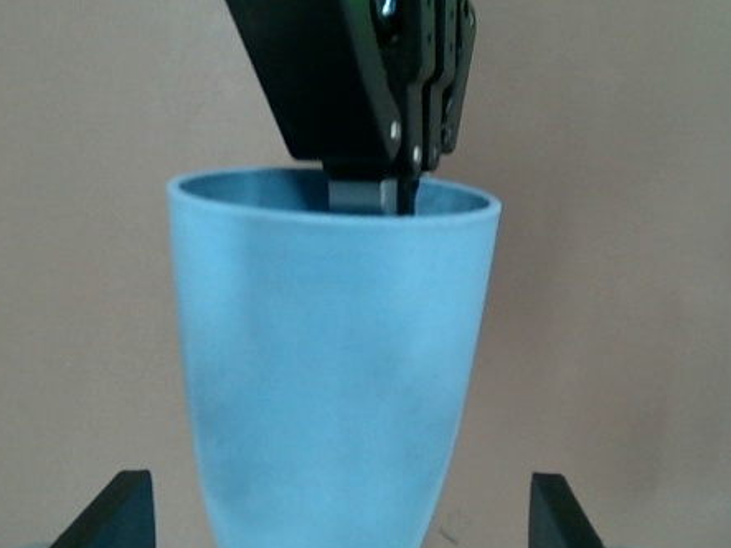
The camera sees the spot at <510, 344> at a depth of 21 inches.
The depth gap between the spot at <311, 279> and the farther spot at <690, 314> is 15 inches.
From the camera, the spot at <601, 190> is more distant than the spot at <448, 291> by 14 inches.
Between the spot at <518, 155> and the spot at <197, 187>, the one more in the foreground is the spot at <197, 187>.
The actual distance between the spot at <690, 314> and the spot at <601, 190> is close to 5 inches.
